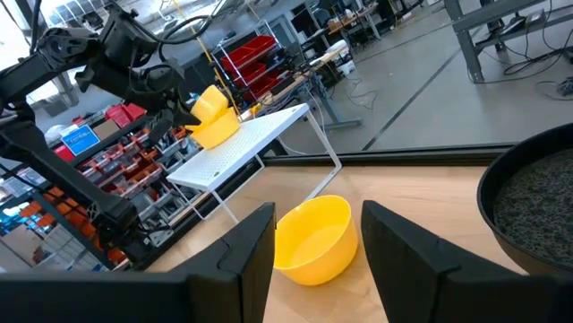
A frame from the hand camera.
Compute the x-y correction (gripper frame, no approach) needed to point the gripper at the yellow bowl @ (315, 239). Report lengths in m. right: 0.026 m and down: 0.174 m
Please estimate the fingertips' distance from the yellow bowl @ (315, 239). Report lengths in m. 0.290 m
